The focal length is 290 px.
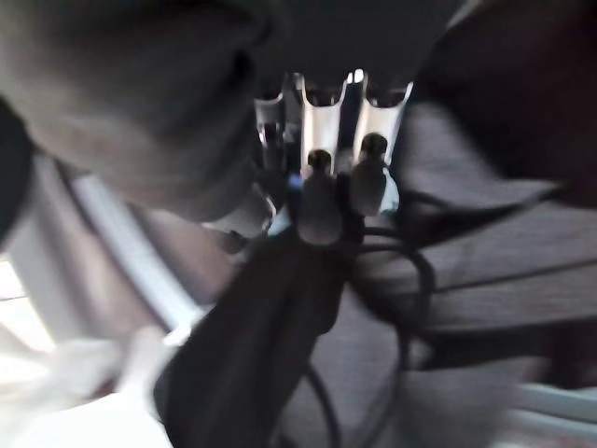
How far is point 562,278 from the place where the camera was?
0.524 feet

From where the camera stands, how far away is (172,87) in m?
0.051

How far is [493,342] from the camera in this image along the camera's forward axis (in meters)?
0.165

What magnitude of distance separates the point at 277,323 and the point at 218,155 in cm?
8.8

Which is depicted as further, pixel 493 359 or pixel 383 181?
pixel 493 359

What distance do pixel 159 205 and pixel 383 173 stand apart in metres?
0.078

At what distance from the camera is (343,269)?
0.147 meters

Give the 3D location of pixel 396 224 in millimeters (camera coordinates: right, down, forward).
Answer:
(69, -8, 179)

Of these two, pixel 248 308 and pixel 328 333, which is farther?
pixel 328 333

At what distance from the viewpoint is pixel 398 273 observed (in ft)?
0.581

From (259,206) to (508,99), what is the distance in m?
0.169

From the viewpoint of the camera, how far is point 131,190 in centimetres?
7.3

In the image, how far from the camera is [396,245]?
17.7cm

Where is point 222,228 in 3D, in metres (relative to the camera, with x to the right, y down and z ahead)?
(-0.021, -0.003, 0.101)

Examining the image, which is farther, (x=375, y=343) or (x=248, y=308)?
(x=375, y=343)

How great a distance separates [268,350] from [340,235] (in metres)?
0.061

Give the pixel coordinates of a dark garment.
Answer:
(252,344)

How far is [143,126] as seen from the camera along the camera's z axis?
5.5 centimetres
